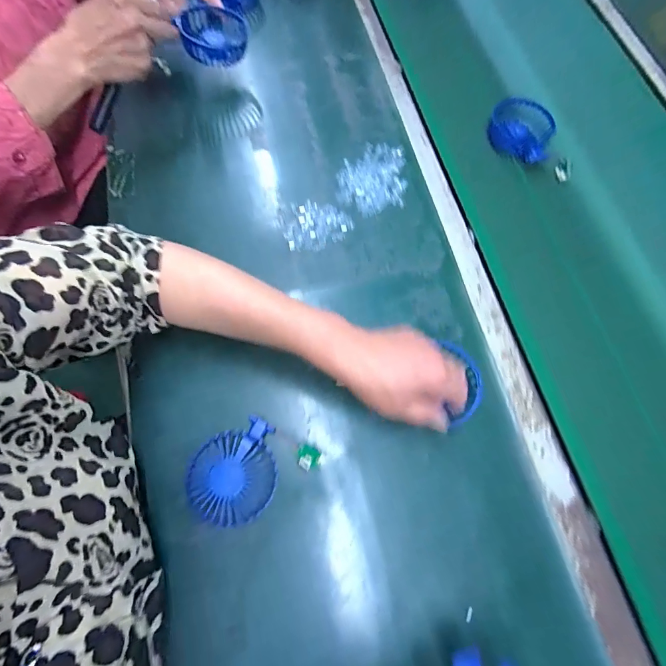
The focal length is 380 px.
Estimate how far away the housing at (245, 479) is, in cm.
37.2
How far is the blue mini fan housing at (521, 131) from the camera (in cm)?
55.1
